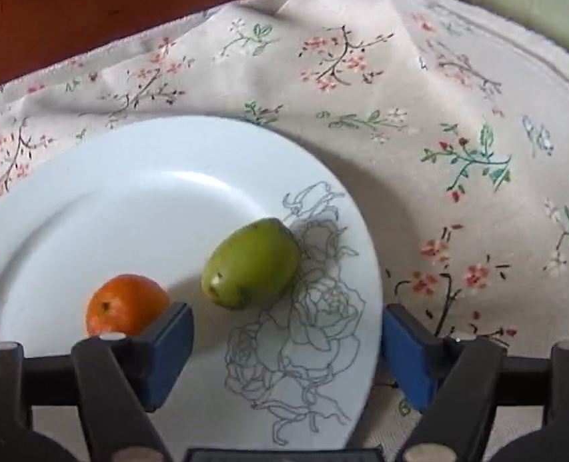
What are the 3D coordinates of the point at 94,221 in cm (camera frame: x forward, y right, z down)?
(21.9, -8.8, -0.4)

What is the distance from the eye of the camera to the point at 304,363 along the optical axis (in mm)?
160

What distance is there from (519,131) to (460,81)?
44 millimetres

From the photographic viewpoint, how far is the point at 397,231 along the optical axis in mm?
192

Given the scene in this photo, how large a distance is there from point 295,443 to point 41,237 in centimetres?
15.5

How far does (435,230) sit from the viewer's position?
0.619 ft

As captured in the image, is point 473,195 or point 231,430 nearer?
point 231,430

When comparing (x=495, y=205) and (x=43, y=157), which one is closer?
(x=495, y=205)

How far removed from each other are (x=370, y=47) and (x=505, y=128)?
107 millimetres

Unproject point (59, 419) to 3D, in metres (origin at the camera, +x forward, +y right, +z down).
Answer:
(0.155, -0.079, 0.068)

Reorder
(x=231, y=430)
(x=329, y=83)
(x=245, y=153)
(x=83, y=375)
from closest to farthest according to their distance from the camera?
1. (x=83, y=375)
2. (x=231, y=430)
3. (x=245, y=153)
4. (x=329, y=83)

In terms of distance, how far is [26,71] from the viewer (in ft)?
0.97

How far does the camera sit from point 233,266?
6.59 inches

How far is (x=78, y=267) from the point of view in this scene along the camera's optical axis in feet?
0.68

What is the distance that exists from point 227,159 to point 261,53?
8.4cm

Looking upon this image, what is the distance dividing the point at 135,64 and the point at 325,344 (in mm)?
228

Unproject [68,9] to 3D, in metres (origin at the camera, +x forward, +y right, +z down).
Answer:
(0.269, -0.137, -0.138)

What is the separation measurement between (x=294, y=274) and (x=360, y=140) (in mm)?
73

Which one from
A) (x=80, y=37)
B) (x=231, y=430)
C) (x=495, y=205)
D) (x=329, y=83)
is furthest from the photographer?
(x=80, y=37)

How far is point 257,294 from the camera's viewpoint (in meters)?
0.17

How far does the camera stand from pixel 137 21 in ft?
0.94

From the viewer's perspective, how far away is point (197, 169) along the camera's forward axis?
8.70 inches

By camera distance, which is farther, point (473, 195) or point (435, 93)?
point (435, 93)
